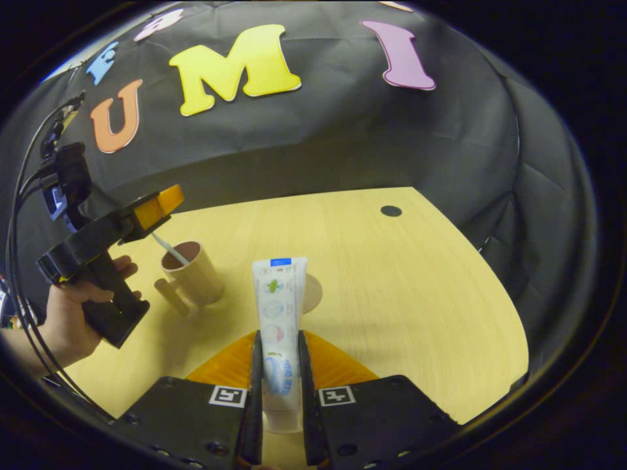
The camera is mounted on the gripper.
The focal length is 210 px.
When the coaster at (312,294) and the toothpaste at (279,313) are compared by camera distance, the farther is the coaster.
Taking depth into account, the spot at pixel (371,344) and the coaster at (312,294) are 12 cm apart.
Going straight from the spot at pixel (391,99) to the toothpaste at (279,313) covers 58 cm.
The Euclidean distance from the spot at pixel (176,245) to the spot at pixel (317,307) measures 23 cm.
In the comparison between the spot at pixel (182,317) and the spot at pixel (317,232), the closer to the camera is the spot at pixel (182,317).
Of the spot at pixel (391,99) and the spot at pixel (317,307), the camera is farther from the spot at pixel (391,99).
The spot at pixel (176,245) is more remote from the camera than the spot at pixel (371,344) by 5 cm.
